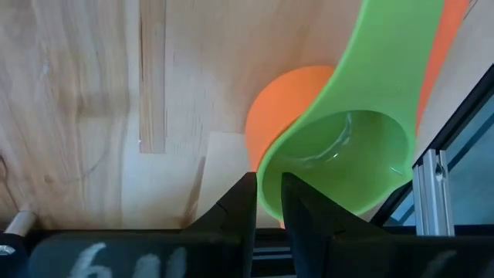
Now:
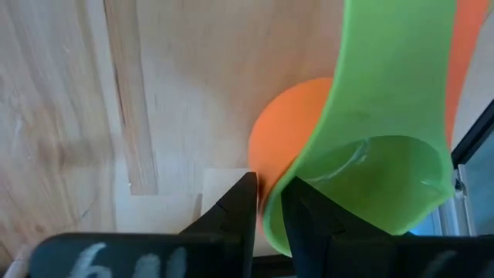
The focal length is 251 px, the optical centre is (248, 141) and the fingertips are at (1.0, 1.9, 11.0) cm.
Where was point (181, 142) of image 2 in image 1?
[192, 102]
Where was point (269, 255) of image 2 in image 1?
[266, 226]
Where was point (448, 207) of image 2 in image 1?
[429, 189]
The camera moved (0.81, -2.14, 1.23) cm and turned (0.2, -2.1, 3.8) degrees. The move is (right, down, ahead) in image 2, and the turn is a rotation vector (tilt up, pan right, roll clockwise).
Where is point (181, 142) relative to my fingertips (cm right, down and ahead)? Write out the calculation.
In image 1: (192, 102)
Lens distortion: small
With the camera's turn undone = (192, 102) rotated by (-0.2, 2.1, -3.8) degrees = (199, 107)
Parallax in y = 107 - 142 = -35 px
Pixels from centre = 107 - 141 = -34 px
Depth = (focal length * move down - pixels from centre * move ahead) / parallax = (251 * (-2.14) - (-34) * 1.23) / (-35) = (-537.14 - (-41.82)) / (-35) = -495.32 / (-35) = 14.2 cm
Right of the camera = (x - centre x) * depth / focal length = (181 - 248) * 14.2 / 251 = -3.8 cm
Down from the camera = (y - centre y) * depth / focal length = (142 - 141) * 14.2 / 251 = 0.1 cm
From the fingertips = (right, down, depth) - fingertips = (-3.8, 0.1, 14.2) - (1.0, 1.9, 11.0) = (-4.8, -1.8, 3.2) cm
Would the fingertips close on that exact spot? no
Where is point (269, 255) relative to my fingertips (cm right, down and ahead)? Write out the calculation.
In image 1: (266, 226)
Lens distortion: small
With the camera's turn undone = (266, 226) rotated by (-0.2, 2.1, -3.8) degrees = (281, 226)
Parallax in y = 226 - 255 = -29 px
Pixels from centre = 226 - 141 = 85 px
Depth = (focal length * move down - pixels from centre * move ahead) / parallax = (251 * (-2.14) - 85 * 1.23) / (-29) = (-537.14 - 104.55) / (-29) = -641.69 / (-29) = 22.1 cm
Right of the camera = (x - centre x) * depth / focal length = (269 - 248) * 22.1 / 251 = 1.8 cm
Down from the camera = (y - centre y) * depth / focal length = (255 - 141) * 22.1 / 251 = 10.0 cm
From the fingertips = (right, down, depth) - fingertips = (1.8, 10.0, 22.1) - (1.0, 1.9, 11.0) = (0.8, 8.1, 11.1) cm
Would the fingertips close on that exact spot? no
